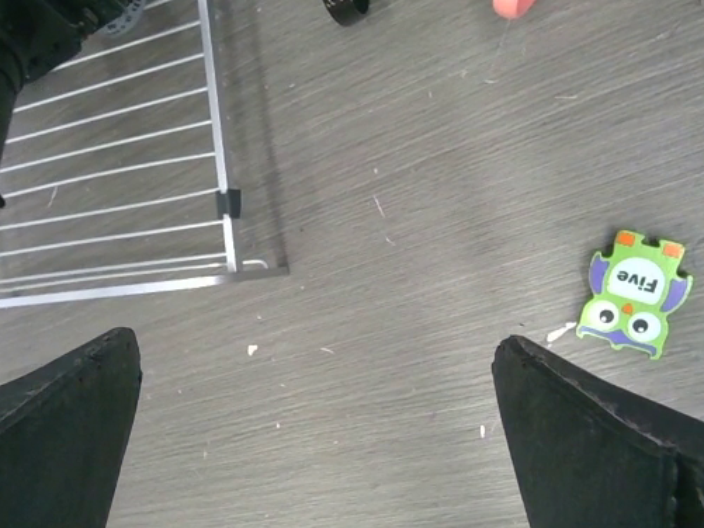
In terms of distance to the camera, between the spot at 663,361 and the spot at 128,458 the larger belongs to the spot at 128,458.
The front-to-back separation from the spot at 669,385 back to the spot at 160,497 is 0.150 m.
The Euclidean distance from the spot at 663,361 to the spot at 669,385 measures 0.015 m.
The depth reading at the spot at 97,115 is 0.515 m.
